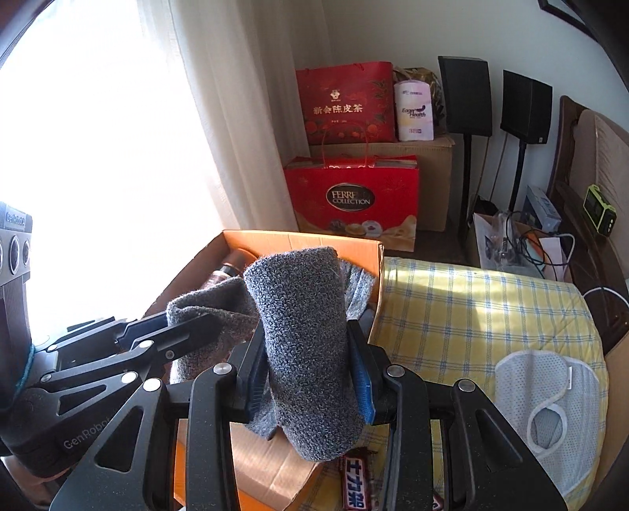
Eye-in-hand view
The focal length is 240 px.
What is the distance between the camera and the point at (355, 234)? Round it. Approximately 63 centimetres.
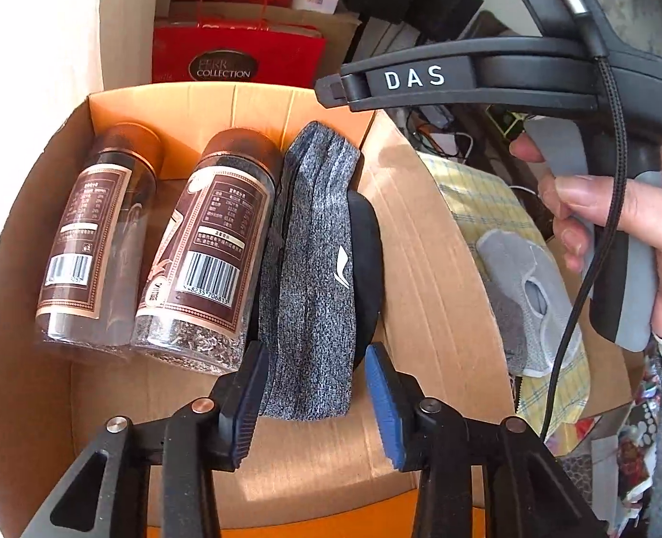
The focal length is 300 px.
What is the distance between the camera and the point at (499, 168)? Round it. Approximately 66 centimetres.
